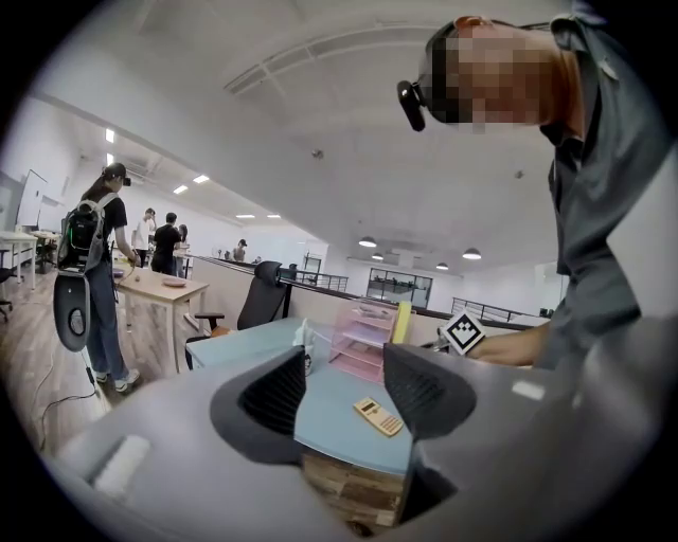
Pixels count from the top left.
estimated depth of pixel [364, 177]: 319cm
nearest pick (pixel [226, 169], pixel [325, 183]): pixel [226, 169]
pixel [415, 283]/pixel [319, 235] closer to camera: pixel [319, 235]
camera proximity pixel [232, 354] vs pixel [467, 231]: pixel [232, 354]
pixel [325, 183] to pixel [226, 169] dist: 239cm
